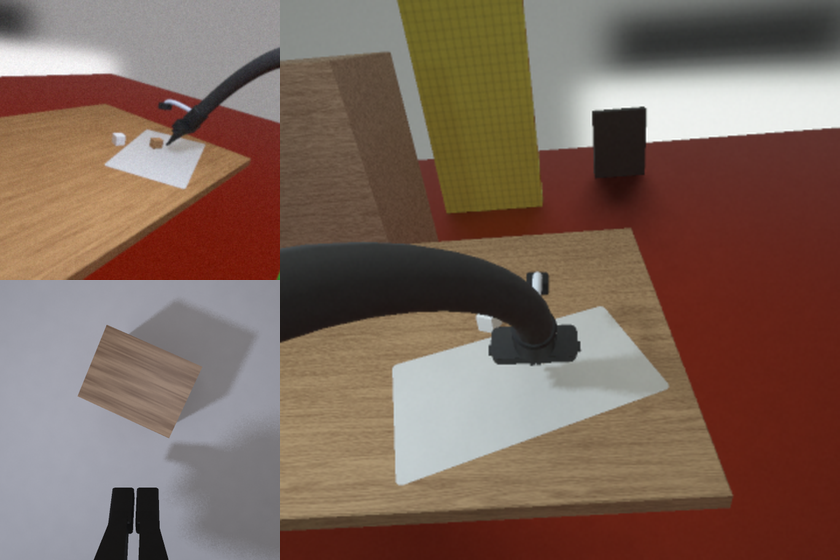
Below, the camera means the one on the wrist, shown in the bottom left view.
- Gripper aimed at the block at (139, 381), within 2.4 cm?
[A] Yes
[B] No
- B
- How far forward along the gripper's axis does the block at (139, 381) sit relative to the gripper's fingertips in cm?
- 1.9 cm
